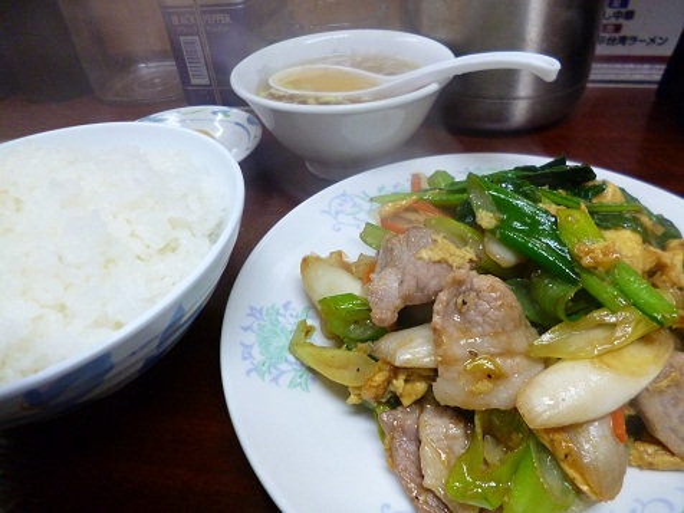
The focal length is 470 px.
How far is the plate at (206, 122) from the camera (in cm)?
29.3
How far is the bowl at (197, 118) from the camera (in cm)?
29.3
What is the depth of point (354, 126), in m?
0.26
